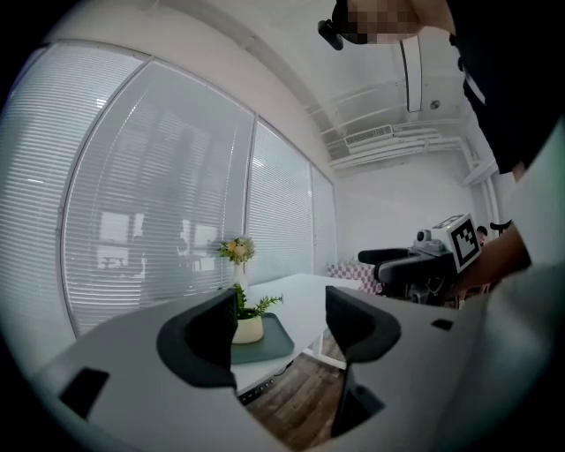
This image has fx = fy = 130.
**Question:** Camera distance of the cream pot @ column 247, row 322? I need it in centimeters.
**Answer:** I'd estimate 31.9 centimeters.

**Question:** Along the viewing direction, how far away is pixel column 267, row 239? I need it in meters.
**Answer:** I'd estimate 1.126 meters.

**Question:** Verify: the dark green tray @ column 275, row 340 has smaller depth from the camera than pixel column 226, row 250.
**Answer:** Yep.

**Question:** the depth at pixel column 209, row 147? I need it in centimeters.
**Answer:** Approximately 76.6 centimeters.

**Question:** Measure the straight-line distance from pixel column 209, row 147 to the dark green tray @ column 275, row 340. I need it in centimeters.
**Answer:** About 109.7 centimeters, straight-line.

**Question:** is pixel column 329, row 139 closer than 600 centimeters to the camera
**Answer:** Yep.

